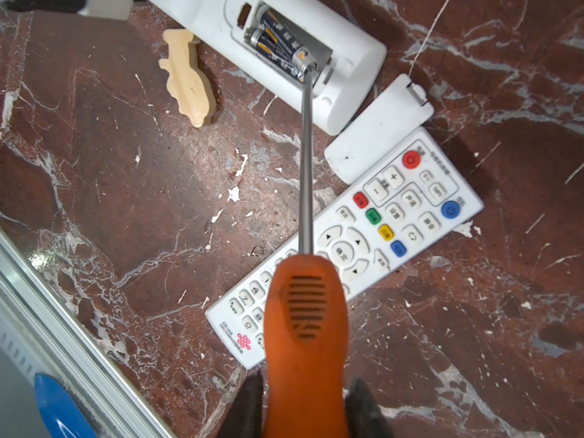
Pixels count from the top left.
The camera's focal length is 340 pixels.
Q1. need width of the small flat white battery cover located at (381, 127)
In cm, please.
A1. 2.4 centimetres

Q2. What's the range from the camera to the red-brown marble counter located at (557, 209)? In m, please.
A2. 0.166 metres

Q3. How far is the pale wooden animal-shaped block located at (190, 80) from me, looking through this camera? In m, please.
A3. 0.209 metres

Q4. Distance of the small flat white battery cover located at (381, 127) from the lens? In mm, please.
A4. 179 millimetres

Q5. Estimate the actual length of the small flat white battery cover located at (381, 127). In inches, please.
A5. 2.4 inches

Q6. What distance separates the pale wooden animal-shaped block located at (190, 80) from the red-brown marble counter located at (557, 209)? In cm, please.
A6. 21.4 centimetres

